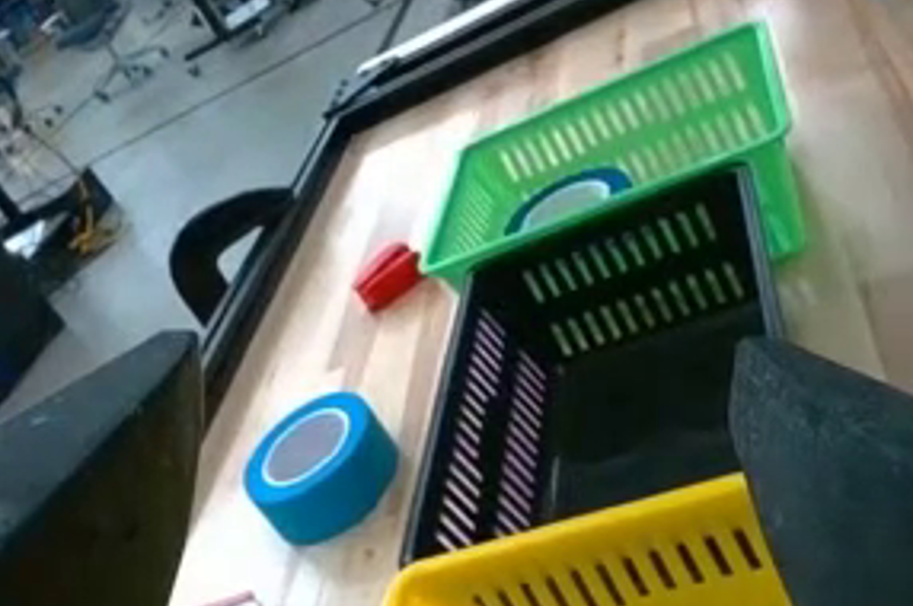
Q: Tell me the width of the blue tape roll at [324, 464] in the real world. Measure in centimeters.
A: Roughly 5.6 centimeters.
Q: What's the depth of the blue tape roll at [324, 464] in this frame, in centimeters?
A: Close to 40.8 centimeters.
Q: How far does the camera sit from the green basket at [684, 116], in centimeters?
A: About 46.8 centimeters.
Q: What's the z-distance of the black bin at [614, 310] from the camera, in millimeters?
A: About 398 millimeters from the camera.
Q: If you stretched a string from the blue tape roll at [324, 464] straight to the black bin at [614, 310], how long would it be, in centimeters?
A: Around 12.8 centimeters, point to point.
